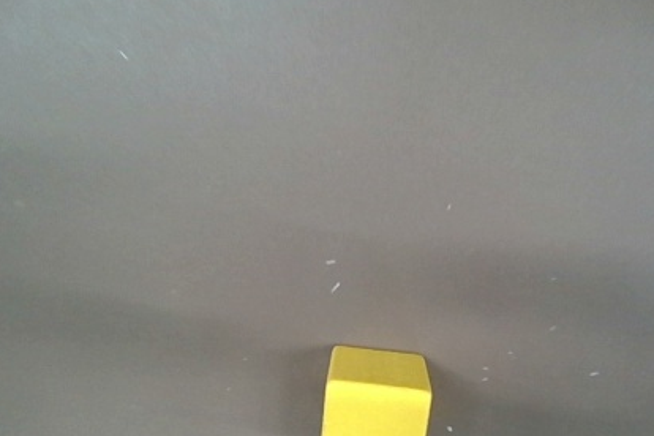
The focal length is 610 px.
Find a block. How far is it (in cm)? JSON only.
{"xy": [375, 413], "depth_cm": 29.3}
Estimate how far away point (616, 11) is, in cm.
29.0
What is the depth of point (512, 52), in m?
0.296
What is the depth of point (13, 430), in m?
0.354
